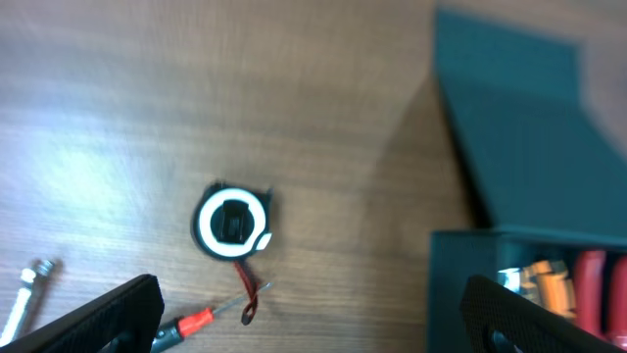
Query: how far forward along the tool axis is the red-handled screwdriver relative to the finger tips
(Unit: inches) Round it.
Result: approx. 3 inches
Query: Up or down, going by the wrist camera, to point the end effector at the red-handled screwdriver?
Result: down
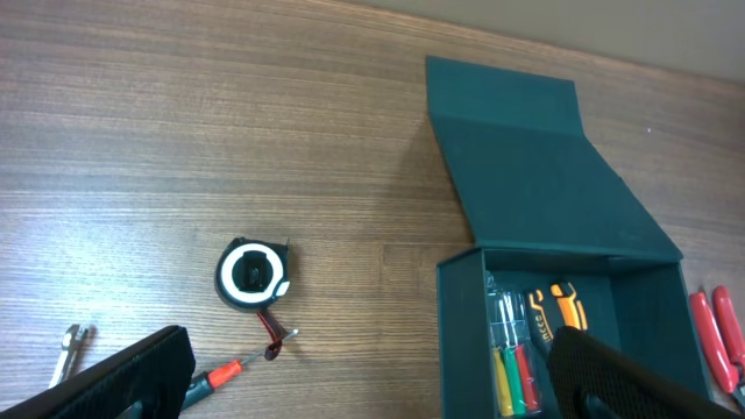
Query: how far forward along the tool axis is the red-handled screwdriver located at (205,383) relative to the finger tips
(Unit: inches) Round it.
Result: approx. 5 inches
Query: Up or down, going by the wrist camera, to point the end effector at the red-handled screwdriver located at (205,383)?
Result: down
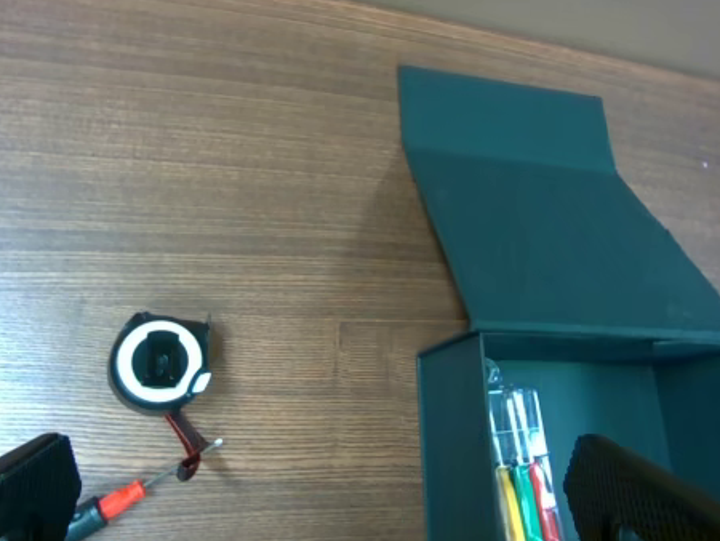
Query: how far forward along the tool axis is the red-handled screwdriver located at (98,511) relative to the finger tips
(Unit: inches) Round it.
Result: approx. 5 inches
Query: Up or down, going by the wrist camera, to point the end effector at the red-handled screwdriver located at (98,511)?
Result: down
